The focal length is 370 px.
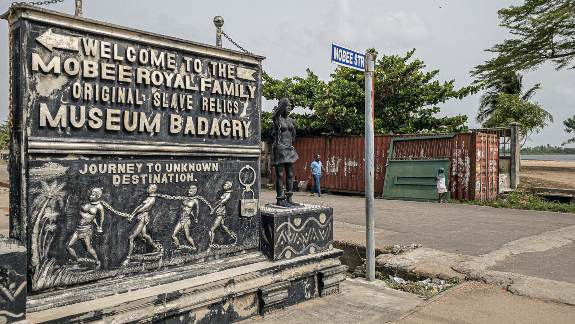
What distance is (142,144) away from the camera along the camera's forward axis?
10.2 feet

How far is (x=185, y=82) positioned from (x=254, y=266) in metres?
1.87

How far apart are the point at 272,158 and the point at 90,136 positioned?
215 cm

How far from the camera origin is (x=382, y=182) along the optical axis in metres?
13.4

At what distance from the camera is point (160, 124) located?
127 inches

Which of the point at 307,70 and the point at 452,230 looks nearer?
the point at 452,230

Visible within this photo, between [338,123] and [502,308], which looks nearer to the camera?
[502,308]

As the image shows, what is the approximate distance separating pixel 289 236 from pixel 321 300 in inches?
30.5

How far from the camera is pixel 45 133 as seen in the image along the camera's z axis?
8.66 ft

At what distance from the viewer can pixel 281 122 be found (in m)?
4.22

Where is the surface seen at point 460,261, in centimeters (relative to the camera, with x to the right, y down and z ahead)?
(232, 133, 501)

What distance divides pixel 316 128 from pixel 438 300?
11771 millimetres

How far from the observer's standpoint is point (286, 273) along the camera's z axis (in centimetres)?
378

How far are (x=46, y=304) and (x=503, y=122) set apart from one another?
2363 centimetres

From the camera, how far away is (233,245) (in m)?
3.72

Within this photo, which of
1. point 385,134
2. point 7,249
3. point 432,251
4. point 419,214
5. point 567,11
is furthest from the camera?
point 567,11

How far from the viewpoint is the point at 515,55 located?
61.9 ft

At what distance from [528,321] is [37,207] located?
412cm

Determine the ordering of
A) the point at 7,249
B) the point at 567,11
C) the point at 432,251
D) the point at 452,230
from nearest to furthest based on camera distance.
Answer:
1. the point at 7,249
2. the point at 432,251
3. the point at 452,230
4. the point at 567,11

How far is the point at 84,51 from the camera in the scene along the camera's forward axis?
2834 millimetres

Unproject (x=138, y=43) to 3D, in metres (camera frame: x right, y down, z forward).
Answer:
(-1.24, -0.99, 3.12)

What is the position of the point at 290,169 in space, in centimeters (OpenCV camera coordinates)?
(4, 9, 429)

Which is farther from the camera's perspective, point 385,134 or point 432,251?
point 385,134
